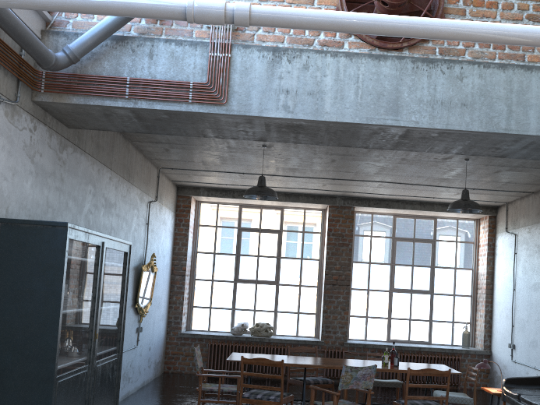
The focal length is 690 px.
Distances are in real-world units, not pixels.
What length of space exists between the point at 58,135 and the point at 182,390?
6.20m

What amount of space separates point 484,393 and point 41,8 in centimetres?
1258

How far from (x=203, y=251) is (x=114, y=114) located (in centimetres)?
883

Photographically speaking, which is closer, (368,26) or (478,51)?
(368,26)

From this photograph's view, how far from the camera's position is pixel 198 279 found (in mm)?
15303

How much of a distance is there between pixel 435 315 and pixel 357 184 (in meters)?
4.17

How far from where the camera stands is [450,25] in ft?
10.4

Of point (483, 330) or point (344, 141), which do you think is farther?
point (483, 330)

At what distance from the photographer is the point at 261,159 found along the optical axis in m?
11.1

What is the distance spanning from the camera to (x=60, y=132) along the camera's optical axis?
7301 mm

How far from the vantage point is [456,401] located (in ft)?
29.8

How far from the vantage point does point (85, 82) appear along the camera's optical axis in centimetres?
646

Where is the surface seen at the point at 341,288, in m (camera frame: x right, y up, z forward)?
(1.51, -1.82, 14.46)

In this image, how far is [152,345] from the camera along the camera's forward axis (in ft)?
42.4

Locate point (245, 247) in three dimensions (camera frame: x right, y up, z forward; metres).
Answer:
(-0.53, -1.00, 15.40)

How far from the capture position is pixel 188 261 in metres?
14.9

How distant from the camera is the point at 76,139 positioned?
25.8 feet

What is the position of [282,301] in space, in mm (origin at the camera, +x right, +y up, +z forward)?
(278, -2199, 15223)

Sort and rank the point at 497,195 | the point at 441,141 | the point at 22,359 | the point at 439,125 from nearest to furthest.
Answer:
the point at 22,359
the point at 439,125
the point at 441,141
the point at 497,195

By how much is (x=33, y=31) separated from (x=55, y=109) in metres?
0.75

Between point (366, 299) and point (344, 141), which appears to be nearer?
point (344, 141)

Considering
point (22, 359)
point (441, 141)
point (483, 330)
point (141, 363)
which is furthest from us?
point (483, 330)

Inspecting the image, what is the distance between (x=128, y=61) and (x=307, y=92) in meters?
1.67
